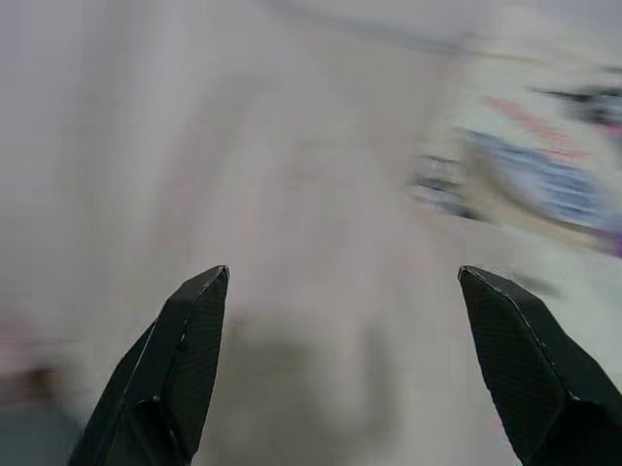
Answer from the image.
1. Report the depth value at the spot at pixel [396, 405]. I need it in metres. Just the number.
0.193
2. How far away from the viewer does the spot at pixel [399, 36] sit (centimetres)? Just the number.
83.4
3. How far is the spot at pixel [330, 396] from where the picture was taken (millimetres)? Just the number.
180
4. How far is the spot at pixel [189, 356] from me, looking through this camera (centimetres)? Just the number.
7.9
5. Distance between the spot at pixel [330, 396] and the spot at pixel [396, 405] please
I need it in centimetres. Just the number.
3.6
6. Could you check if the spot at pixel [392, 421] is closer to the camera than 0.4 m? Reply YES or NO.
YES.
